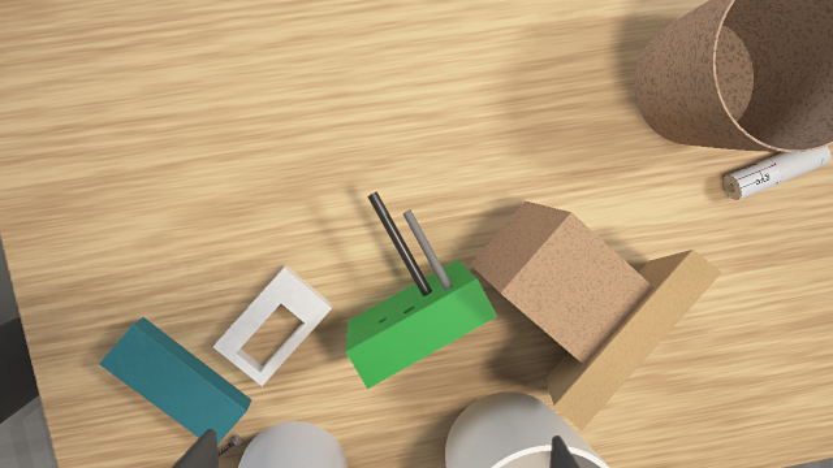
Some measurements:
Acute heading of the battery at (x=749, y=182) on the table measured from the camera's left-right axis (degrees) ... 21°
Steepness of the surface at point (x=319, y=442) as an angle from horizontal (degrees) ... 90°
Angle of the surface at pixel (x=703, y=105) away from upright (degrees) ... 2°
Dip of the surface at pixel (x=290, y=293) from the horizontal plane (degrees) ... 0°
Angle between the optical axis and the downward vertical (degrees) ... 9°
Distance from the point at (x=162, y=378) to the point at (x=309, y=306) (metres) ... 0.099 m
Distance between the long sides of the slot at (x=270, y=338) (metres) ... 0.020 m
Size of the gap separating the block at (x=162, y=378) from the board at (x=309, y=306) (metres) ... 0.015 m
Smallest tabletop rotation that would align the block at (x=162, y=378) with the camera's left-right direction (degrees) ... 41°
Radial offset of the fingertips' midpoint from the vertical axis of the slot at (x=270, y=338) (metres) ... 0.072 m
